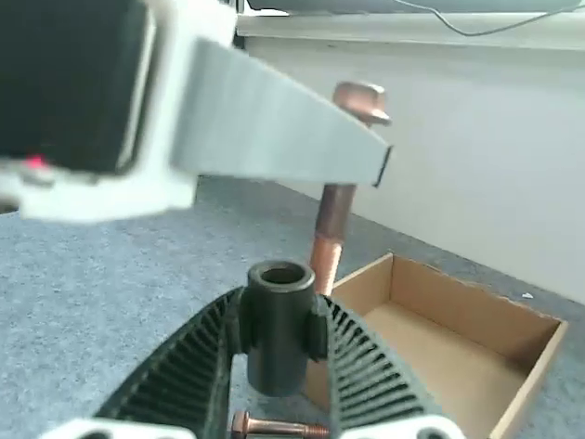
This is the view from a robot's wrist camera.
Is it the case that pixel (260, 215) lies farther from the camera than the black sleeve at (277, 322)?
yes

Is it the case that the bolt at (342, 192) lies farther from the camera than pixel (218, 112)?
yes

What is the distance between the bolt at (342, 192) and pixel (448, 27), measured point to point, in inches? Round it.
Around 16 in, point to point.

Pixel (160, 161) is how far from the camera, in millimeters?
Estimated at 69 mm.

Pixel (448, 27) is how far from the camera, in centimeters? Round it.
I'd say 45 cm.

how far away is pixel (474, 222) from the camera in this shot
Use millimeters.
I'd say 486 mm.

